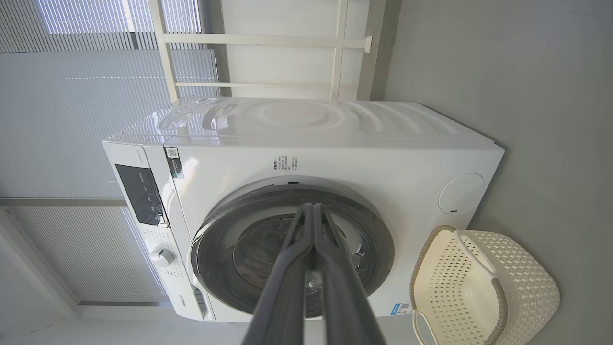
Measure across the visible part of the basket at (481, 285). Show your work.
Actual size ~ 29.8 cm
Opposite edges: (410, 285), (556, 285)
Apparent size = 556 - 410 = 146 px
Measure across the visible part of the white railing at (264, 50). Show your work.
Actual size ~ 93.5 cm
Opposite edges: (159, 50), (369, 50)
Apparent size = 369 - 159 = 210 px
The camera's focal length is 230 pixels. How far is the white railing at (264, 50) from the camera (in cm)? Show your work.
Depth = focal length * actual size / apparent size = 230 * 93.5 / 210 = 102.4 cm
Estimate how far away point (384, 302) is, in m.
0.694
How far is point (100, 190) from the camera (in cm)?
144.5
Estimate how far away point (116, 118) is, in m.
1.228
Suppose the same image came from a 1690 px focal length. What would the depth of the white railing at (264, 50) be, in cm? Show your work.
Depth = focal length * actual size / apparent size = 1690 * 93.5 / 210 = 752.5 cm
